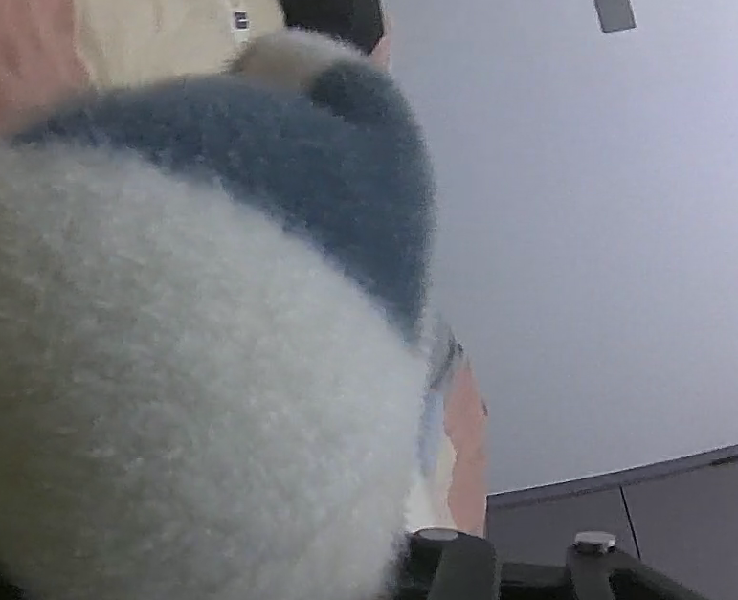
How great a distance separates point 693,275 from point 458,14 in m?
0.919

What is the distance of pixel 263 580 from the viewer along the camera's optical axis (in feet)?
0.272

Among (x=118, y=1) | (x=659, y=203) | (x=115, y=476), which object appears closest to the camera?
(x=115, y=476)

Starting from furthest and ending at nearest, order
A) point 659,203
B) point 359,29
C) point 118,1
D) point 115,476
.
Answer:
point 659,203, point 359,29, point 118,1, point 115,476

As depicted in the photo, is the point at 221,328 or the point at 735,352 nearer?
the point at 221,328

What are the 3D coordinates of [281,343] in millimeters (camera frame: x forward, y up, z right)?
(87, -5, -11)

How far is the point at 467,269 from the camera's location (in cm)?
187.0

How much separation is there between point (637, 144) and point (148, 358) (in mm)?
1828

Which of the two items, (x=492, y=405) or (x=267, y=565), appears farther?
(x=492, y=405)

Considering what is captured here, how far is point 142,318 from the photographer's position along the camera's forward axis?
8.0cm

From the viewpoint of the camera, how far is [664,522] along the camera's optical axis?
180.7 centimetres

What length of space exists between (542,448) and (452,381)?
138.8cm

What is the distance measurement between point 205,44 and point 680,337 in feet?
6.003

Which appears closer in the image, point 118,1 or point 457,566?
point 457,566

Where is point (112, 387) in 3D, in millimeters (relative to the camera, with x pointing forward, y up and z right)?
(79, -10, -30)

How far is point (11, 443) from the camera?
79 mm

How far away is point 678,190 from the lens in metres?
1.740

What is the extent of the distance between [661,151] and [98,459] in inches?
73.20

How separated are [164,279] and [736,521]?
6.645 feet

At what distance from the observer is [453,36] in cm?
164.9

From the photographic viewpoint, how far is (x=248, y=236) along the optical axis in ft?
0.291

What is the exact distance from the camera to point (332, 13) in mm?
547

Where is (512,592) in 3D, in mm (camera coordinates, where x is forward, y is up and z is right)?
(95, -41, 22)
